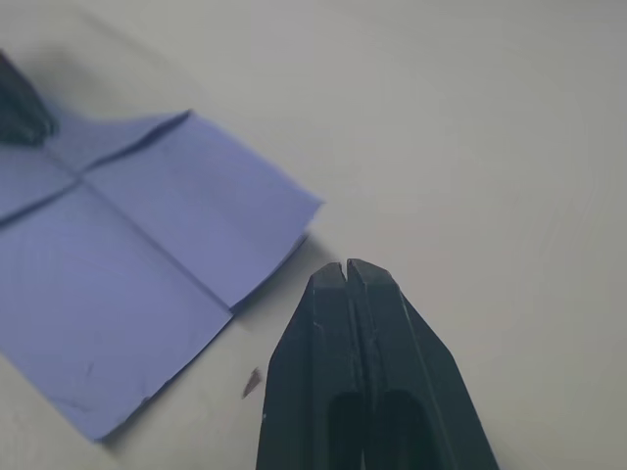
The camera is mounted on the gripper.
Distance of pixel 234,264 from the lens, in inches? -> 4.4 inches
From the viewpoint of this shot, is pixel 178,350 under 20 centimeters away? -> yes
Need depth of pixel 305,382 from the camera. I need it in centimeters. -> 6.1 centimeters
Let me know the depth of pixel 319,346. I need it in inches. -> 2.6 inches
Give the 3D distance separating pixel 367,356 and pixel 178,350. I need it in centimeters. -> 7.0 centimeters
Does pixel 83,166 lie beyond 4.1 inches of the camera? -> yes
